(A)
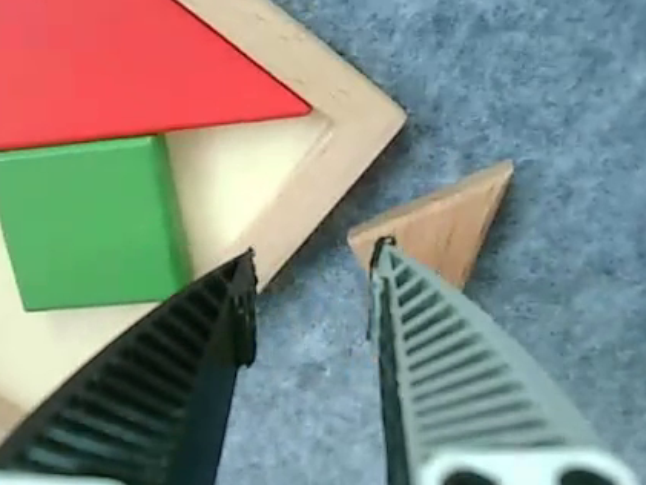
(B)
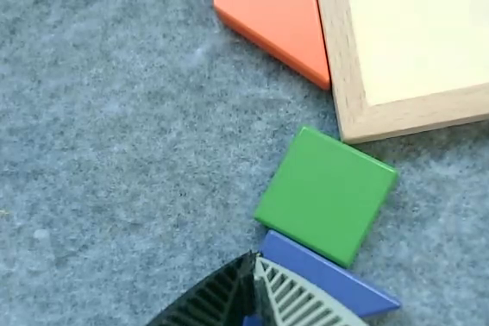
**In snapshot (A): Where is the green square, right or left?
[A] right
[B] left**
[B]

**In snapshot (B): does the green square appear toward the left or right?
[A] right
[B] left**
[A]

